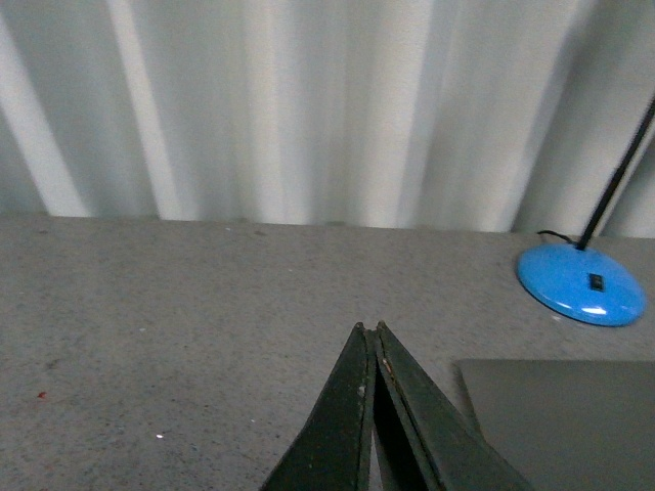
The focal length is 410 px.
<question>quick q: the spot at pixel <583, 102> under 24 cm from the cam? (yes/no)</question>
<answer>No.</answer>
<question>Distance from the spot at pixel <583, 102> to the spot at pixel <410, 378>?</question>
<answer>About 55.4 cm, straight-line.</answer>
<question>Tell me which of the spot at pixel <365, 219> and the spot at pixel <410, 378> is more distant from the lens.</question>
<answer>The spot at pixel <365, 219> is deeper.</answer>
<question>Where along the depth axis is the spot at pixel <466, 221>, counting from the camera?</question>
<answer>I'd estimate 58.8 cm.</answer>
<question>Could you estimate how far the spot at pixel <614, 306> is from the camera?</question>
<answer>That's 44.3 cm.</answer>
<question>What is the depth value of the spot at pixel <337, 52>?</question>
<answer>It's about 45.6 cm away.</answer>
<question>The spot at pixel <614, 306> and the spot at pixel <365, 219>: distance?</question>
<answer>It's about 31.1 cm.</answer>
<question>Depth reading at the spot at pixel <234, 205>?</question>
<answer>Estimated at 57.7 cm.</answer>
